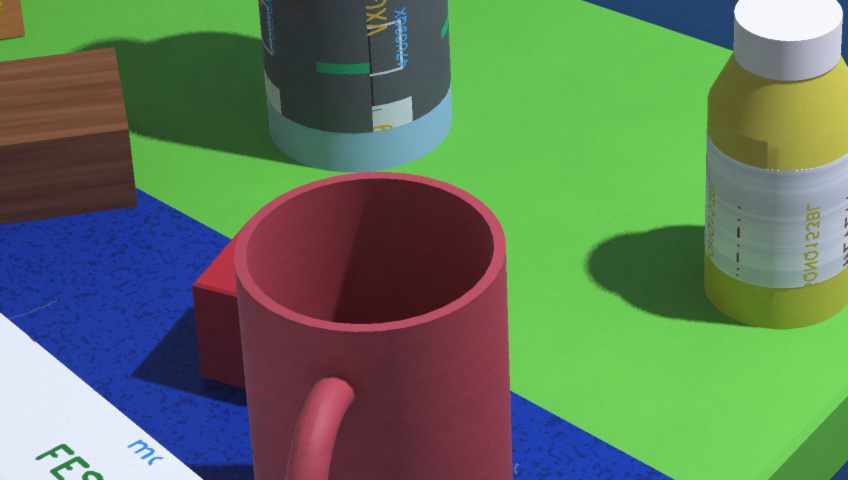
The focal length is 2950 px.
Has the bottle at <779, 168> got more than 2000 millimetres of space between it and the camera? No.
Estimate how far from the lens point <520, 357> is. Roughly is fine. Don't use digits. Eight hundred fifty-four millimetres.
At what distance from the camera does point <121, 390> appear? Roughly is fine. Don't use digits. Eight hundred forty-eight millimetres.
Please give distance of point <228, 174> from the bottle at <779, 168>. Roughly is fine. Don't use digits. One hundred ninety-five millimetres.
